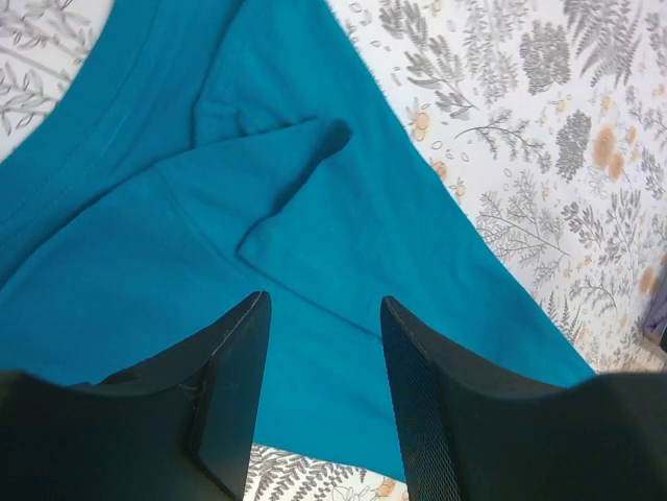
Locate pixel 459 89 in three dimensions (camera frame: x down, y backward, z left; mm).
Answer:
(-110, -271, -89)

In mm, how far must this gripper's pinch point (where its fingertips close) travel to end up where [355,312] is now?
105

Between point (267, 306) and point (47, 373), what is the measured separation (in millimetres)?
101

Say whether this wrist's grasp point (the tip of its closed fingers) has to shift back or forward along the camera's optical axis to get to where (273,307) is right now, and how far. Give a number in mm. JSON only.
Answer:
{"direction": "forward", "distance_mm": 70}

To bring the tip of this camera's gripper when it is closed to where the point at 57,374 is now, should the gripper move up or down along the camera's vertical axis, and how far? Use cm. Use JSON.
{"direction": "down", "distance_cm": 3.2}

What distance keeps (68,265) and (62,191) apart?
3.0cm

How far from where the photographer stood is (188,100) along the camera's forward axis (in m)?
0.18

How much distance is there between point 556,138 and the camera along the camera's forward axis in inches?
13.70

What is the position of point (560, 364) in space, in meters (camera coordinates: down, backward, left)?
(0.124, -0.455, -0.264)

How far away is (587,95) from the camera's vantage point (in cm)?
35.9

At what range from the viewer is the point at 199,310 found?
198 mm

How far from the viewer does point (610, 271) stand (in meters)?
0.48

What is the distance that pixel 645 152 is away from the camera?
454 millimetres

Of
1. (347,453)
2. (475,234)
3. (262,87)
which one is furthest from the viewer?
(475,234)

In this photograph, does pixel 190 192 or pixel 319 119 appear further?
pixel 319 119

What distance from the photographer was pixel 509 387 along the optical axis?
0.07 meters

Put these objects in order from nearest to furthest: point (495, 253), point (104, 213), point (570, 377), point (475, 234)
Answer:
point (104, 213)
point (475, 234)
point (495, 253)
point (570, 377)

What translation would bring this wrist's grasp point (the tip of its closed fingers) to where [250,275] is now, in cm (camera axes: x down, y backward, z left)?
(-0.8, -5.8, 3.6)

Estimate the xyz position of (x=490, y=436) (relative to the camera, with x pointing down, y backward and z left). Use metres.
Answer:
(0.022, -0.050, -0.020)

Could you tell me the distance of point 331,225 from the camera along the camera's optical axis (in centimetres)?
22.7

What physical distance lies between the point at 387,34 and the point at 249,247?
0.471 ft

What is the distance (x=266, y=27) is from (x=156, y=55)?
5.1 cm

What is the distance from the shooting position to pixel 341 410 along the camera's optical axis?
0.27 meters

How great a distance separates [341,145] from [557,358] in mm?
377

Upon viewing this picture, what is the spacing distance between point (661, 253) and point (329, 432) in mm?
556

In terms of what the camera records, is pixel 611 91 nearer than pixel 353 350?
No

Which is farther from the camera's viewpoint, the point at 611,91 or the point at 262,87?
the point at 611,91
